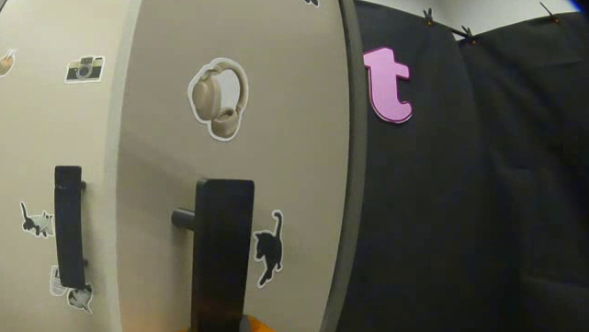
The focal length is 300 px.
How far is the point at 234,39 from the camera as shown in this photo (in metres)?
0.150

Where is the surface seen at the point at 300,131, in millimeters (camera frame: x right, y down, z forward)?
(4, -22, 165)

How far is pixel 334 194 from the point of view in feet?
0.572

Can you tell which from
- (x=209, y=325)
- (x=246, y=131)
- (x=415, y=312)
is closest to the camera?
(x=209, y=325)

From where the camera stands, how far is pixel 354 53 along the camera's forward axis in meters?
0.184

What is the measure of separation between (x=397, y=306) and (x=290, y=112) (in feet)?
1.714

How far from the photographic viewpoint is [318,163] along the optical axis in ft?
0.557

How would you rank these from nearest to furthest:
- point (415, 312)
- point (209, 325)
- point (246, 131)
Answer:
point (209, 325)
point (246, 131)
point (415, 312)

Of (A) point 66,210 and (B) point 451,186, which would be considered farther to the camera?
(B) point 451,186

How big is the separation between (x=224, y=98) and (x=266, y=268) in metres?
0.104

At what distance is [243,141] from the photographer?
147mm

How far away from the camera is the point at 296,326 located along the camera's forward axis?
158 millimetres

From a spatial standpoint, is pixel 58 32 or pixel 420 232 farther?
pixel 420 232

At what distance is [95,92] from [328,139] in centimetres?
14.0

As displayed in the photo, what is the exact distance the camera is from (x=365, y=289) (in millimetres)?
481

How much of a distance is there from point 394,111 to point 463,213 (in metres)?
0.265

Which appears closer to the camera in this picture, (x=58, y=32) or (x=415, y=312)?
(x=58, y=32)

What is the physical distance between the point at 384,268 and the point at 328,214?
394mm

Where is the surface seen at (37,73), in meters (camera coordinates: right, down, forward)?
(-0.154, -0.079, 0.126)

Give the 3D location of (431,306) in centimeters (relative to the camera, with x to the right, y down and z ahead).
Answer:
(31.8, 31.1, 51.7)

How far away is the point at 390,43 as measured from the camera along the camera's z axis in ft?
1.677

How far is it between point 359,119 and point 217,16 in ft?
0.362

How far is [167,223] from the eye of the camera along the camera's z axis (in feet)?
0.378
